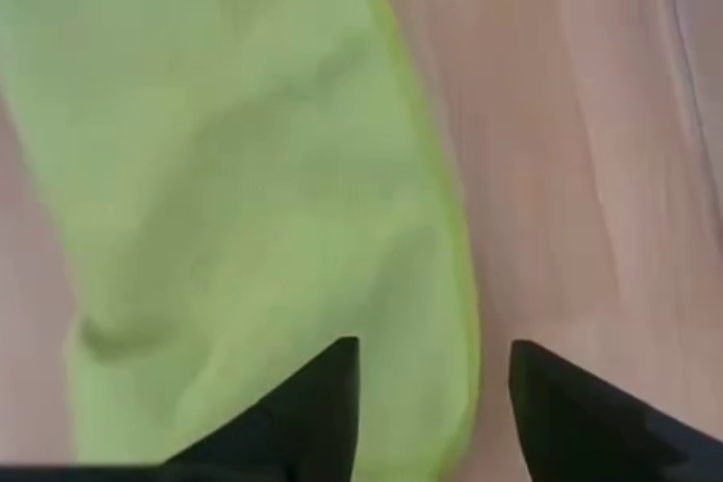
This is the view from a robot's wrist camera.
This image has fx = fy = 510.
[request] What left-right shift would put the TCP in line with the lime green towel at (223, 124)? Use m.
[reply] Left 0.073 meters
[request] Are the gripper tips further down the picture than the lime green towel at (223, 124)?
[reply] Yes
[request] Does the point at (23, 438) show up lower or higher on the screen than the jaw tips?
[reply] Lower
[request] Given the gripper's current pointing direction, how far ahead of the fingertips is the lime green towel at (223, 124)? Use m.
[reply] 0.103 meters
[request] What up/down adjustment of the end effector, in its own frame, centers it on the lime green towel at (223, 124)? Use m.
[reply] Up 0.046 meters
